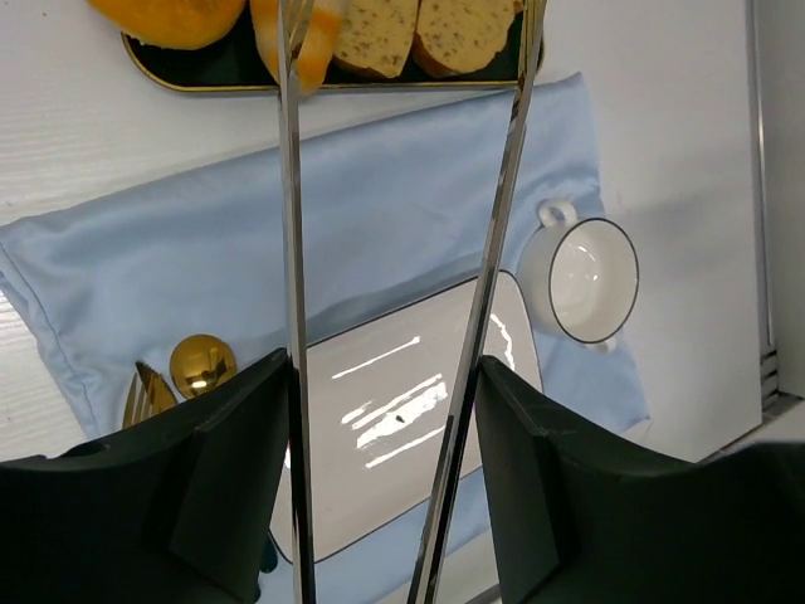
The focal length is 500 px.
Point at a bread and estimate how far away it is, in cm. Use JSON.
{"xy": [459, 37], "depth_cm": 36.6}
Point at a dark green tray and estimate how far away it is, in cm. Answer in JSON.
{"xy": [228, 66], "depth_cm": 31.2}
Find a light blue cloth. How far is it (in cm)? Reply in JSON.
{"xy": [123, 273], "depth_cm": 29.8}
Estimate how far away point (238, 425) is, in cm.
9.9
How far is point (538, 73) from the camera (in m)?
0.432
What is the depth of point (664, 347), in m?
0.551
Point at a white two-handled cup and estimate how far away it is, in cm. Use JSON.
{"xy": [580, 269], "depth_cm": 45.6}
